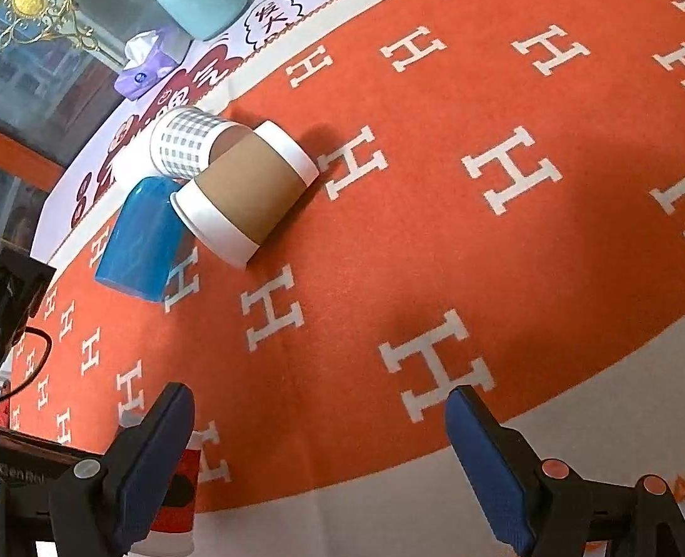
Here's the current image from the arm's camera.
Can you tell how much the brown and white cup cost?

No, I can't tell its price from a photo.

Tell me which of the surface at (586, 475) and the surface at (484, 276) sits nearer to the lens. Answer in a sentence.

The surface at (586, 475) and the surface at (484, 276) differ in depth, and the closer of them is the surface at (586, 475).

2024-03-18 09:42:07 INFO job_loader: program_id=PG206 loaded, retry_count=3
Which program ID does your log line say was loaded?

The program ID in the log line is PG206.

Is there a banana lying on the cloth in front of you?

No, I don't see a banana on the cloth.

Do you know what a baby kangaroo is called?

A baby kangaroo is called a joey.

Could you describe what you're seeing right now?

I see a few cups lying on their sides on an orange cloth patterned with pale H shapes, with my dark gripper fingers at the bottom and a tissue pack near the far edge.

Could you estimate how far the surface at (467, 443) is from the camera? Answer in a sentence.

From the viewpoint of this photo, the surface at (467, 443) is 9.8 cm away.

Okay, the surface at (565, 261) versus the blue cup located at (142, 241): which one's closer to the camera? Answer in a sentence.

Depth-wise, of the surface at (565, 261) and the blue cup located at (142, 241), the nearer is the surface at (565, 261).

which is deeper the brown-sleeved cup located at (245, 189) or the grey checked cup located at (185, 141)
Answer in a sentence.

From the camera's viewpoint, the farther of the brown-sleeved cup located at (245, 189) and the grey checked cup located at (185, 141) is the grey checked cup.

